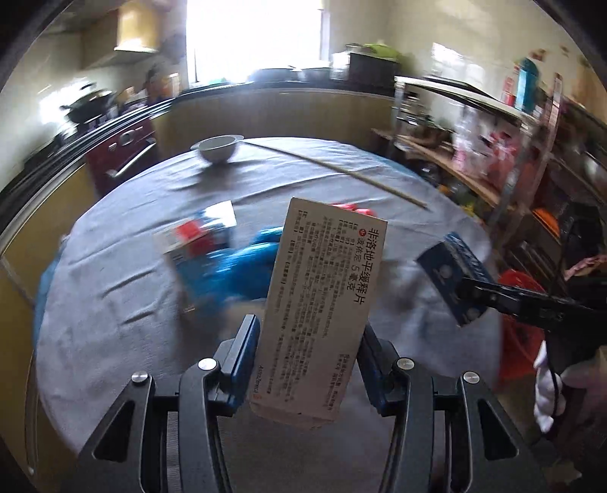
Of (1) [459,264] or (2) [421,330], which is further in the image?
(2) [421,330]

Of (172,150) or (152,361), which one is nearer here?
(152,361)

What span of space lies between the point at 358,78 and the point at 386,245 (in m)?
1.666

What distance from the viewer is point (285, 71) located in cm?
121.2

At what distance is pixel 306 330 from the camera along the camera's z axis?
10.0 centimetres

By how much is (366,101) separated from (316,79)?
463 millimetres

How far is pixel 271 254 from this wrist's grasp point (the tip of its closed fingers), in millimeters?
94

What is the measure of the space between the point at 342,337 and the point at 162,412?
0.082m

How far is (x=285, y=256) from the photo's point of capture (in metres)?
0.102

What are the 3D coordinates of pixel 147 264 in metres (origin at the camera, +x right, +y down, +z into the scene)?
(-0.224, 0.005, 0.282)

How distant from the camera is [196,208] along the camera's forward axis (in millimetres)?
379

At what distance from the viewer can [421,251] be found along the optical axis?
314 mm

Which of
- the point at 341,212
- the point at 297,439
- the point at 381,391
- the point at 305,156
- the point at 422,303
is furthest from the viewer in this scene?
the point at 305,156

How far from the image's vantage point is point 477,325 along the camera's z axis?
0.721 feet

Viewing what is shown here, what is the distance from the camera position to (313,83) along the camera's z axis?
1210 mm

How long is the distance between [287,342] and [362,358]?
0.111ft

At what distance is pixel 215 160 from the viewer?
50.1cm

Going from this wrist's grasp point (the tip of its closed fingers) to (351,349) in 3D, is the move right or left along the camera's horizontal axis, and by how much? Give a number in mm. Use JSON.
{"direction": "right", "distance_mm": 22}

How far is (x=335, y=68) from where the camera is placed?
1.378 meters

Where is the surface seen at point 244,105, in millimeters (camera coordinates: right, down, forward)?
(-376, -994, 1215)

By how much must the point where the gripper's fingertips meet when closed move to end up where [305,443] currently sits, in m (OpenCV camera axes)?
(0.002, 0.115, 0.017)

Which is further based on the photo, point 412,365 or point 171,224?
point 171,224

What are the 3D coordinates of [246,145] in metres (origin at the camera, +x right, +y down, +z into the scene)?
(-0.171, -0.353, 0.634)

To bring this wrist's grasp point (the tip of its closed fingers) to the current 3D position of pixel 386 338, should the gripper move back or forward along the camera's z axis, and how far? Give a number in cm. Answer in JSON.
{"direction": "forward", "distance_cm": 8.9}

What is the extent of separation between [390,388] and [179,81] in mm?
2277

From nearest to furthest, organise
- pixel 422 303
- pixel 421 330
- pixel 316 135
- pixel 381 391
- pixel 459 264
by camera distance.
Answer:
pixel 381 391
pixel 459 264
pixel 421 330
pixel 422 303
pixel 316 135

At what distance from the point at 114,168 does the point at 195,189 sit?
0.527m
